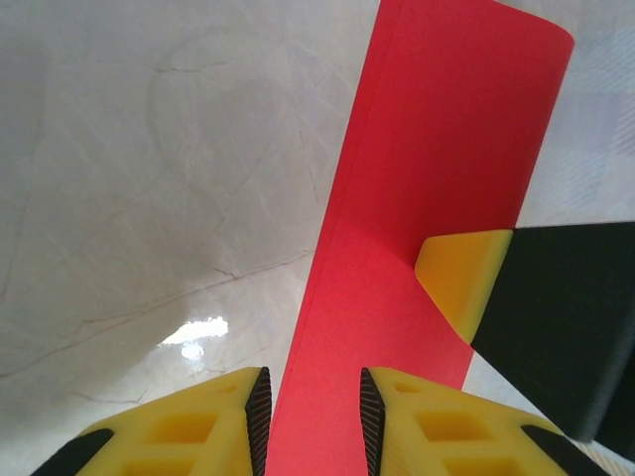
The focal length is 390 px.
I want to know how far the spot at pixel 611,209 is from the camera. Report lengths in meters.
0.376 meters
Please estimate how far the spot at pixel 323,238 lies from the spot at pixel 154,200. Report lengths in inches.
2.2 inches
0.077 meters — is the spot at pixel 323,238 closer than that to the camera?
no
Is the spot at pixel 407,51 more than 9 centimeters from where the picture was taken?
yes
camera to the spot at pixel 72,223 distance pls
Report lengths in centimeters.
7.8 centimeters
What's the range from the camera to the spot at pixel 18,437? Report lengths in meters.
0.082 meters
